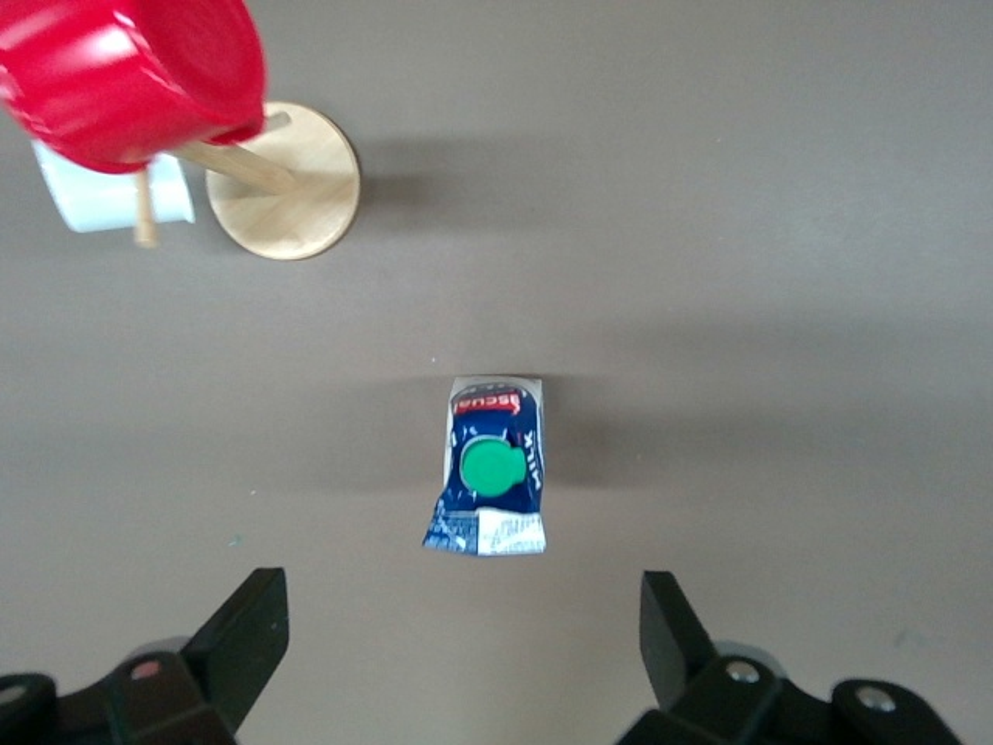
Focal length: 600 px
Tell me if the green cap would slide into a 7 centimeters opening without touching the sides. yes
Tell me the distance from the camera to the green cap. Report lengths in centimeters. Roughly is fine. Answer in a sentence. The camera sees the green cap at a depth of 33 centimeters.
